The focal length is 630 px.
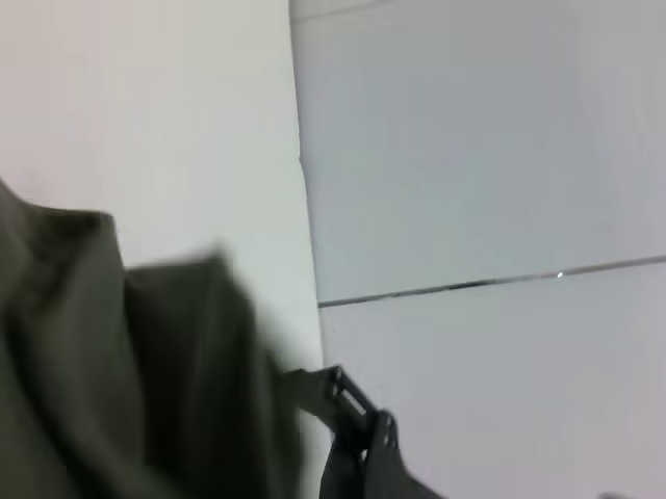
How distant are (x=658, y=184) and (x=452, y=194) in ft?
0.699

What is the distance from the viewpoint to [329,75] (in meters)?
0.787

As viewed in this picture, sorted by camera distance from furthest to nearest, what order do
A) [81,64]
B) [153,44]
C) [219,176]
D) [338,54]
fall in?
[338,54] → [219,176] → [153,44] → [81,64]

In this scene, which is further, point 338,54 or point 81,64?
point 338,54

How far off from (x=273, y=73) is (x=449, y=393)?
0.397m

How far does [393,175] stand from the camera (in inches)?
29.38

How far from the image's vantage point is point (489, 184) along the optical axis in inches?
28.29

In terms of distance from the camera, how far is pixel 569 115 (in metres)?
0.712

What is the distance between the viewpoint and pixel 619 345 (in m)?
0.662

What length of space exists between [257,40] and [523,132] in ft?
1.026

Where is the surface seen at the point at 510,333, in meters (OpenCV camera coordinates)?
(0.199, 0.086, 0.687)

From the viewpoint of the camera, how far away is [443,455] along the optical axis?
0.684 m

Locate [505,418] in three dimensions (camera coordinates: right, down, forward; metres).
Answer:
(0.190, 0.175, 0.676)

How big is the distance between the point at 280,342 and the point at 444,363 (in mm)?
224

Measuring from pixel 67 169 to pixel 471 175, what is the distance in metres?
0.531

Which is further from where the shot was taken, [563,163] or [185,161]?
[563,163]

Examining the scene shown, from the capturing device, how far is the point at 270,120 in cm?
64.2

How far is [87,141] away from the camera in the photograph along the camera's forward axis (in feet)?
0.971

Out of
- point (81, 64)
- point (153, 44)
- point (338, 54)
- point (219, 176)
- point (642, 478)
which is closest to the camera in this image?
point (81, 64)

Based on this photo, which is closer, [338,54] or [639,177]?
[639,177]

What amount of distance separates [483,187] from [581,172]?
104 millimetres

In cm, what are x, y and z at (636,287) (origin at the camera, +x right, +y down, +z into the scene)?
(32.3, 3.5, 66.7)

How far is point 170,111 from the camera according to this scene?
39.6 centimetres
